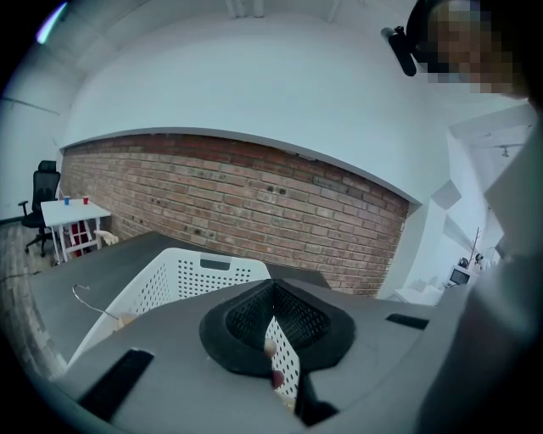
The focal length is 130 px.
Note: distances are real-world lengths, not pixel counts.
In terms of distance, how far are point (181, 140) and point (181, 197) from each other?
378 mm

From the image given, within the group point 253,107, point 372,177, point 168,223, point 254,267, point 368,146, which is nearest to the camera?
point 254,267

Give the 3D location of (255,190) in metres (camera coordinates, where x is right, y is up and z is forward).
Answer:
(-0.097, 0.151, 0.724)

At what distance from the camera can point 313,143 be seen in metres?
0.570

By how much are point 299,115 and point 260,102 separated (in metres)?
0.211

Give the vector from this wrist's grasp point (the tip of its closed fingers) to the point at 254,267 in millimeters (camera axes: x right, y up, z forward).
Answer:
(-58, -85, 221)

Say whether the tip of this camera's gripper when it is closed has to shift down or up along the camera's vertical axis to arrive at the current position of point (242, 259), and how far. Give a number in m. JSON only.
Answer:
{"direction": "down", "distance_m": 0.061}

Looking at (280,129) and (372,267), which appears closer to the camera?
(280,129)

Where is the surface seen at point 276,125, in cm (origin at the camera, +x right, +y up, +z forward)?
(1.7, 44.4, 55.1)

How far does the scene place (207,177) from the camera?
2.302 ft

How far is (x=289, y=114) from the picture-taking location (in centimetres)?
54.4

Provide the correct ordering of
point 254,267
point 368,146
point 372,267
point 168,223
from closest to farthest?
1. point 254,267
2. point 368,146
3. point 168,223
4. point 372,267

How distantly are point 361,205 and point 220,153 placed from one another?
0.961m

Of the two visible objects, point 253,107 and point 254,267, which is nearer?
point 254,267

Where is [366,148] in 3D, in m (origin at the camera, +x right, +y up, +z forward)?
(0.525, 0.382, 0.579)

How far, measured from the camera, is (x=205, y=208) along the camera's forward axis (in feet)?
2.378

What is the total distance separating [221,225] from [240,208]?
160mm

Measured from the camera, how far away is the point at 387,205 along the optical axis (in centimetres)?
76.7

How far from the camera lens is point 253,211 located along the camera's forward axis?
2.422 ft

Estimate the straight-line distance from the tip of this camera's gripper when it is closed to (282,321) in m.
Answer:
0.040

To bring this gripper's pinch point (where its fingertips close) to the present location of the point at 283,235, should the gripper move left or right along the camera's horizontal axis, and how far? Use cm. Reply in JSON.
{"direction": "right", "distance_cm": 5.8}

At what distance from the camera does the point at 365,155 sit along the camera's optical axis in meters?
0.585

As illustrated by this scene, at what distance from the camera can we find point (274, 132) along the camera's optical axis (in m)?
0.557

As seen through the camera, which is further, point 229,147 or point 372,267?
point 372,267

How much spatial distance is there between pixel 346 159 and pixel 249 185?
1.793ft

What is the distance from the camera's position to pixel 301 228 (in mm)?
762

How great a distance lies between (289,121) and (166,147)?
0.808 m
